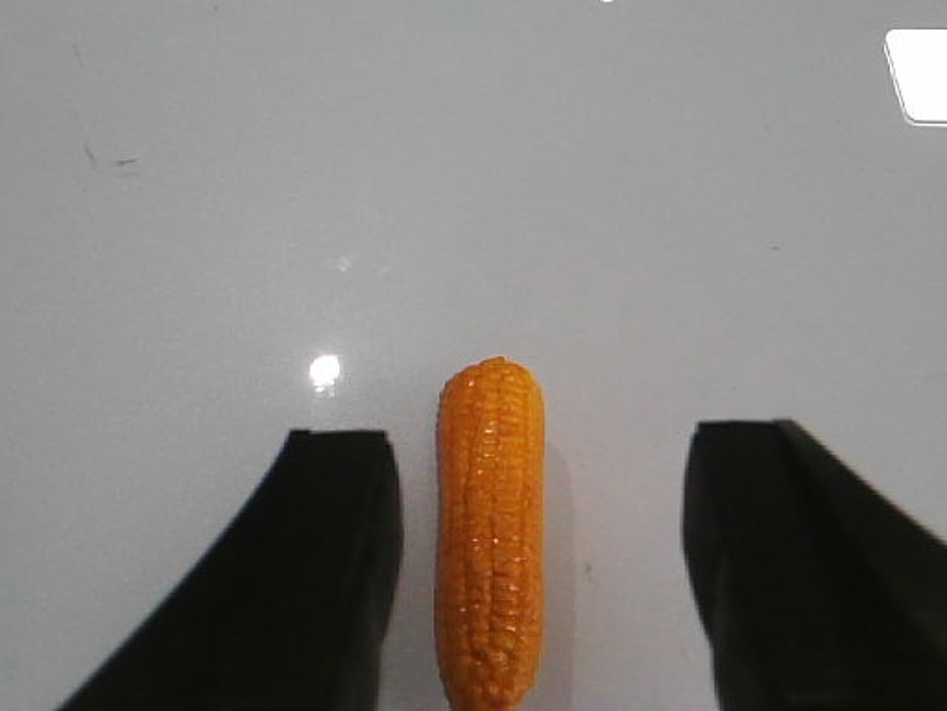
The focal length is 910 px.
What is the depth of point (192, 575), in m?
0.09
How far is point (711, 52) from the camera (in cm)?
54.3
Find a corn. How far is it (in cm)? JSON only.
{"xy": [490, 405], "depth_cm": 35.5}
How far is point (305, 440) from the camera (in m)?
0.11
